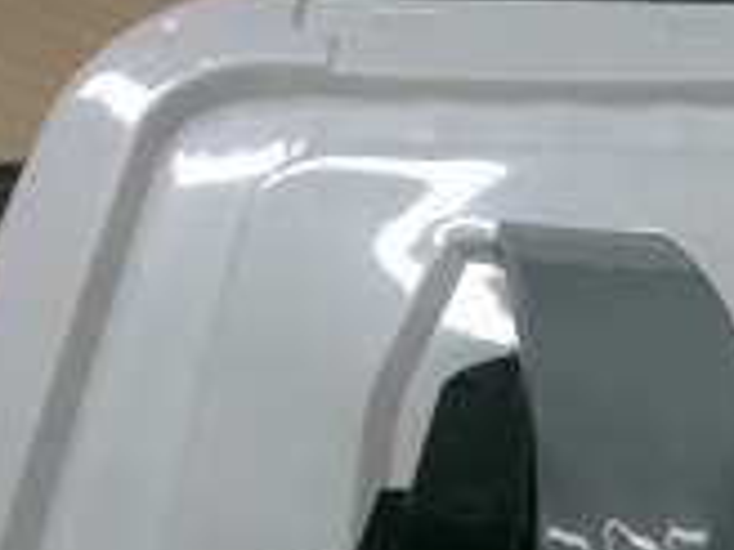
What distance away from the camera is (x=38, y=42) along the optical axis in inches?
20.67

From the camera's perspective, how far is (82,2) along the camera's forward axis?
0.543m

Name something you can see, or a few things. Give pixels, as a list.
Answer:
- glossy white plastic lid (284, 283)

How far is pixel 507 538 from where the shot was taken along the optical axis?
7.5 cm

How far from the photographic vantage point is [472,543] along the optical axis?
75mm
